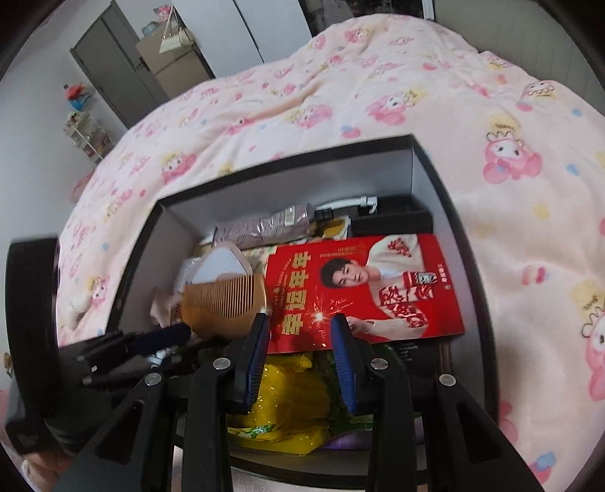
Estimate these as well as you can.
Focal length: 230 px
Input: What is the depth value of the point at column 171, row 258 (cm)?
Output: 26.5 centimeters
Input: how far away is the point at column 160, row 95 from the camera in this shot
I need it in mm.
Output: 1622 millimeters
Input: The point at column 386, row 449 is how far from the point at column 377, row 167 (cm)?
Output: 21.1 centimeters
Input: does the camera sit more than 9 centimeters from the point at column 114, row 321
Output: yes
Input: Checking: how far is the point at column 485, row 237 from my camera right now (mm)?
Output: 169 millimeters
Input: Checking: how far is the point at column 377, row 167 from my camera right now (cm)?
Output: 19.7 centimeters
